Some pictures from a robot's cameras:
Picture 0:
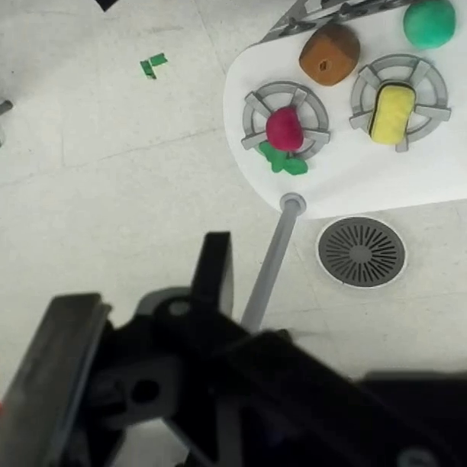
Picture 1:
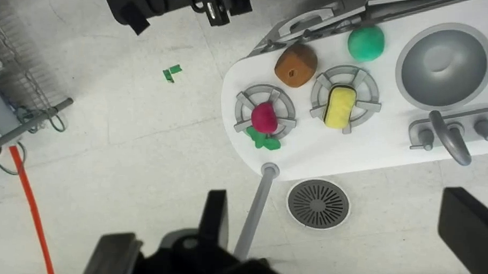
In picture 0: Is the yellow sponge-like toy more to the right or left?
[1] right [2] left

1

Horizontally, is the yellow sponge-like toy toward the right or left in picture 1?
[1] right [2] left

1

